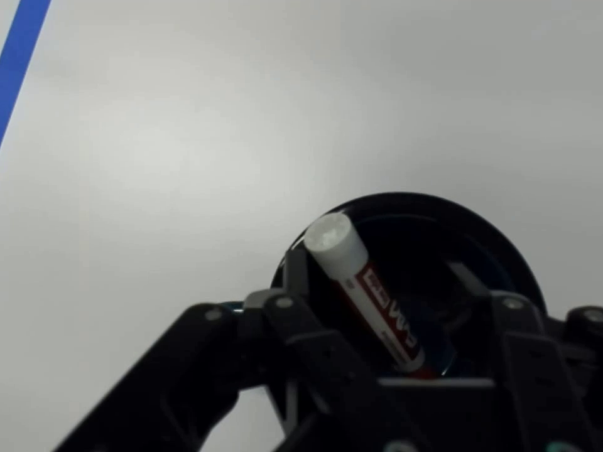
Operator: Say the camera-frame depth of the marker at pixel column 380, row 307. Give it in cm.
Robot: I'd estimate 18.0 centimetres.
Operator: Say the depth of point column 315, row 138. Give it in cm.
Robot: I'd estimate 28.2 centimetres.
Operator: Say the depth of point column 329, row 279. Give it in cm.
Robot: I'd estimate 17.1 centimetres.
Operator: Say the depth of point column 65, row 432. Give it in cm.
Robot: I'd estimate 26.4 centimetres.
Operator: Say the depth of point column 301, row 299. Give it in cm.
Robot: I'd estimate 12.9 centimetres.
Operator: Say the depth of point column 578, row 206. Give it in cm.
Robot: I'd estimate 26.2 centimetres.
